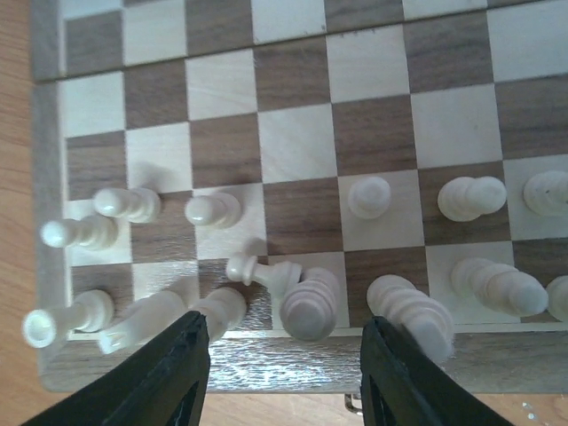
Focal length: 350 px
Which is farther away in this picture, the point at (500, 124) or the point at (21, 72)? the point at (21, 72)
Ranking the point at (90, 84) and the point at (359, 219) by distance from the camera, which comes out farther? the point at (90, 84)
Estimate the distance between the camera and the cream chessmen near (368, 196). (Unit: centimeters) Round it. 11 cm
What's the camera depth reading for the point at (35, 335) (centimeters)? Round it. 12 cm
